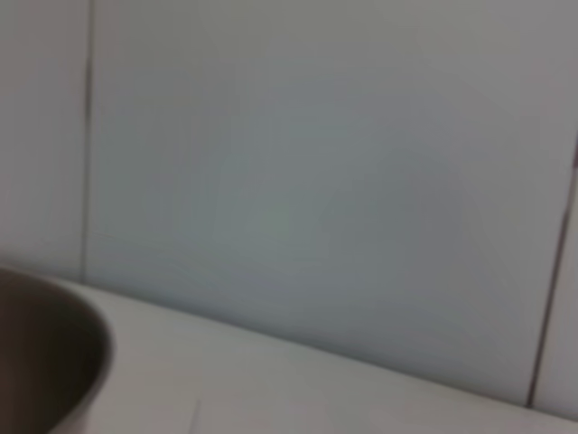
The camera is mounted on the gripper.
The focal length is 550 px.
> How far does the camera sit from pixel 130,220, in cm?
Roughly 50.8 cm
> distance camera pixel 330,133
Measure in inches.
Roughly 16.5 in
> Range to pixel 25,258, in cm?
Roughly 56.8 cm
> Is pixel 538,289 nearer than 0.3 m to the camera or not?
Nope
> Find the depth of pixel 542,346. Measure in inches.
Roughly 14.8 in
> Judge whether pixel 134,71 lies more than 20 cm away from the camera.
Yep
